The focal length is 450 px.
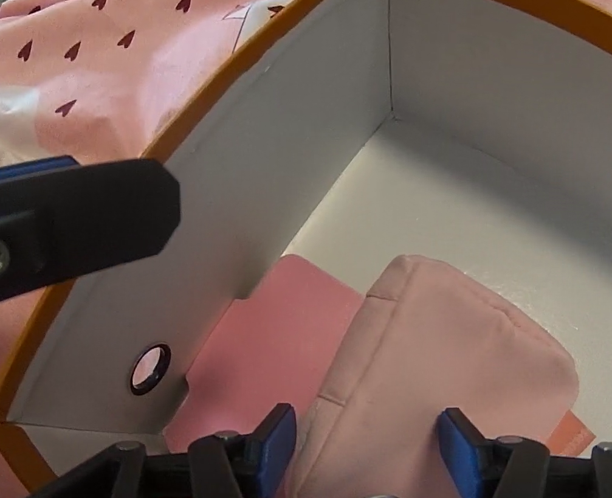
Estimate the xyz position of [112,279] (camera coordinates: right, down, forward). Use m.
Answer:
(-0.057, 0.007, 0.126)

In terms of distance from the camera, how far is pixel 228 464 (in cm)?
8.2

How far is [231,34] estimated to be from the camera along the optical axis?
25.2 cm

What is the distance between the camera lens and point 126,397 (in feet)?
0.515

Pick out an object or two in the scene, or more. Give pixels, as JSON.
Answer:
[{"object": "pale pink fabric pouch", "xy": [437, 362]}]

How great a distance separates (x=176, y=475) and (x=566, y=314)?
0.186m

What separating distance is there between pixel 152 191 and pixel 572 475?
98 mm

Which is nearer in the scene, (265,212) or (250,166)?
(250,166)

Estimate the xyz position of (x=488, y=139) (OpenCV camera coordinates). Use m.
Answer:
(0.090, -0.058, 0.214)

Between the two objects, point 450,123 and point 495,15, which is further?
point 450,123

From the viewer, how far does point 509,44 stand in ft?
0.523

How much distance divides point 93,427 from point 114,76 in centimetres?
21.7

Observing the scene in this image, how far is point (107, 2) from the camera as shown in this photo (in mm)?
268

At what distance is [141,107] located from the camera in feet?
0.823

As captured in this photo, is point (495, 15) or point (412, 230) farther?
point (412, 230)

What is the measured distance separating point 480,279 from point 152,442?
16.7cm

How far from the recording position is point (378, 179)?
23.2cm

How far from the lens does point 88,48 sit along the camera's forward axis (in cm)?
27.3
